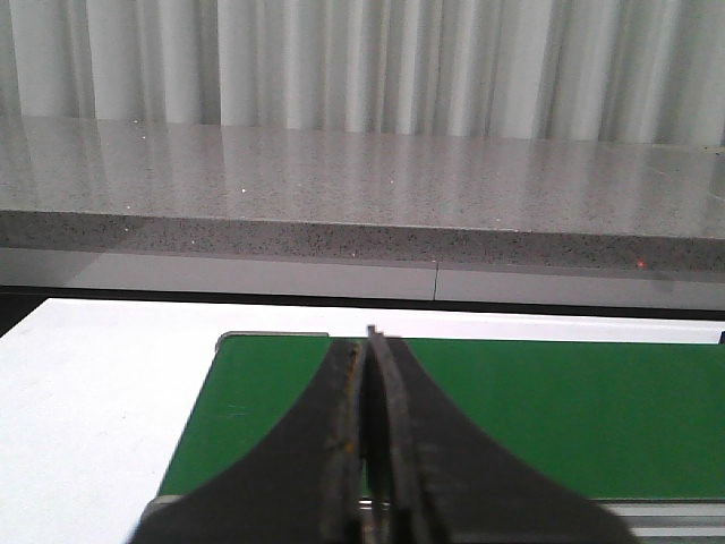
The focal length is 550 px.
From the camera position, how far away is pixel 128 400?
43.8cm

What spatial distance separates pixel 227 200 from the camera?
0.631m

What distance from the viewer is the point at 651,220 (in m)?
0.615

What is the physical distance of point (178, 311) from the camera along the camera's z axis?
58.1cm

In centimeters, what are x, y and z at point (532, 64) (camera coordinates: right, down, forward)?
(33.5, -36.1, 110.4)

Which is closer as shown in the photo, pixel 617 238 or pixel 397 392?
pixel 397 392

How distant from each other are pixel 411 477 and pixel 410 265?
516 mm

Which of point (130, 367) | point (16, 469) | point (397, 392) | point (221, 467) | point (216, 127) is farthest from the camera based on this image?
point (216, 127)

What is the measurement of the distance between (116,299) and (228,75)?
2.131ft

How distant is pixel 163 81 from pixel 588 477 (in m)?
1.082

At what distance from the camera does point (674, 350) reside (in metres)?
0.401

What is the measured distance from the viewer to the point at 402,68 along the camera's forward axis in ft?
3.683

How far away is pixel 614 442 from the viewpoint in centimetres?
30.8

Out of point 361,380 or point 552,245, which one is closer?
point 361,380

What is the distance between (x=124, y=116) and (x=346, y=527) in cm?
124.4

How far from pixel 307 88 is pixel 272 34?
0.121 metres

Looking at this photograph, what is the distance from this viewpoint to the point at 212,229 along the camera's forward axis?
0.571 meters

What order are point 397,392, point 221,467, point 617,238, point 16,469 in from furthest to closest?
point 617,238
point 16,469
point 221,467
point 397,392

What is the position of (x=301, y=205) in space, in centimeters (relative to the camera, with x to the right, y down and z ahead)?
(-6.9, -4.6, 62.2)

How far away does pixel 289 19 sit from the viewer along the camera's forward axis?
1.078m

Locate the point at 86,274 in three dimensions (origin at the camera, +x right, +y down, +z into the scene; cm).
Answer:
(-29.6, 3.0, 59.9)

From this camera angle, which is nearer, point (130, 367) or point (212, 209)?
point (130, 367)

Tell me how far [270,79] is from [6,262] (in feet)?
2.193
